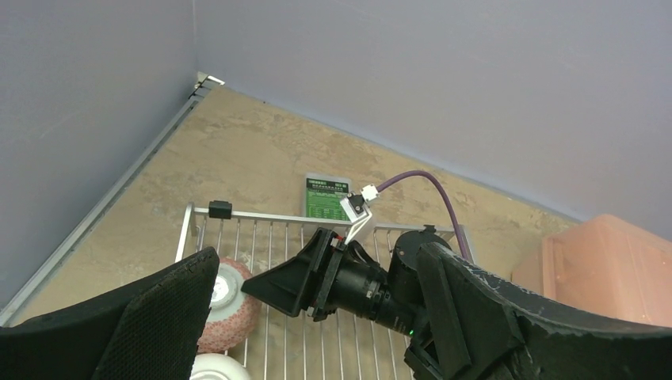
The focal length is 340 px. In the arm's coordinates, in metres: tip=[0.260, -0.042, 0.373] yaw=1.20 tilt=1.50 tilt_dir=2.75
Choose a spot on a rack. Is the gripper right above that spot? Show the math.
Rack: at (341, 347)
Where the gripper would land: below the image
Error right in the image ≈ 0.113 m
Error up in the image ≈ 0.051 m
Image right, in the arm's axes = (cos(yaw), sin(yaw)) = (cos(1.20), sin(1.20)) = (0.362, 0.932)
Image up, in the arm's axes = (-sin(yaw), cos(yaw)) = (-0.932, 0.362)
Move = error right × image right + error up × image up = 0.113 × (0.362, 0.932) + 0.051 × (-0.932, 0.362) = (-0.007, 0.124) m
Target = tip + move = (0.260, -0.042) + (-0.007, 0.124) = (0.253, 0.082) m
Length of the move = √((-0.007)² + 0.124²) = 0.124 m
Lined up (within 0.02 m)? 0.124 ≥ 0.02, so no
